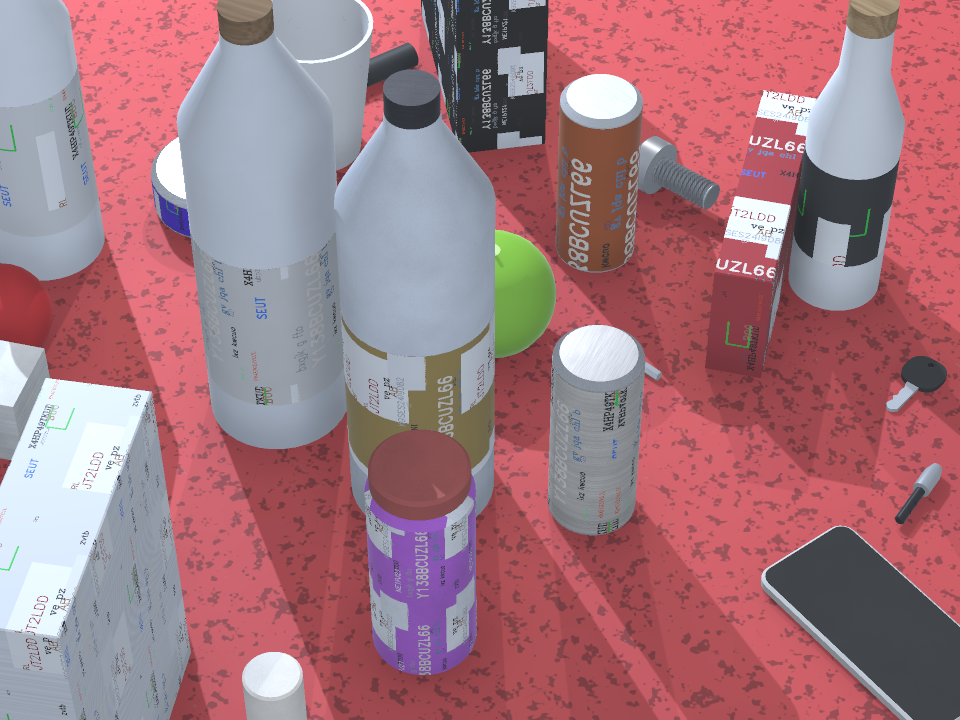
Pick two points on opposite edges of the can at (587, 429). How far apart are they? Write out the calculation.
True span ≈ 5.2 cm
Opposite edges: (550, 427), (639, 432)
Span in the image = √((639 - 550)² + (432 - 427)²) = 89 px
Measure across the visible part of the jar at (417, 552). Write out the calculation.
True span ≈ 5.8 cm
Opposite edges: (368, 552), (475, 552)
Span in the image = 475 - 368 = 107 px
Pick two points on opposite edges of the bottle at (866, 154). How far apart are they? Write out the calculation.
True span ≈ 5.9 cm
Opposite edges: (805, 147), (899, 159)
Span in the image = √((899 - 805)² + (159 - 147)²) = 95 px
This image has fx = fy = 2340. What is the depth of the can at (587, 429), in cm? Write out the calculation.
Depth = focal length · true span / span in the image = 2340 · 5.2 / 89 = 136.7 cm
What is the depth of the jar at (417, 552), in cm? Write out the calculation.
Depth = focal length · true span / span in the image = 2340 · 5.8 / 107 = 126.8 cm
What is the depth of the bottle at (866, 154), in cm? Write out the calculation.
Depth = focal length · true span / span in the image = 2340 · 5.9 / 95 = 145.3 cm
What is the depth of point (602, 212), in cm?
152.3
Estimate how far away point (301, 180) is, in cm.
131.0
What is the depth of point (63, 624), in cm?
108.6
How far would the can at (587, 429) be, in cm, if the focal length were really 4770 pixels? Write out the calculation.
Depth = focal length · true span / span in the image = 4770 · 5.2 / 89 = 278.7 cm
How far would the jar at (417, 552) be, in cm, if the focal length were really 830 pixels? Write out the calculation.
Depth = focal length · true span / span in the image = 830 · 5.8 / 107 = 45.0 cm
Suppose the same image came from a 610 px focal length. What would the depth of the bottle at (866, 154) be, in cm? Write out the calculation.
Depth = focal length · true span / span in the image = 610 · 5.9 / 95 = 37.9 cm
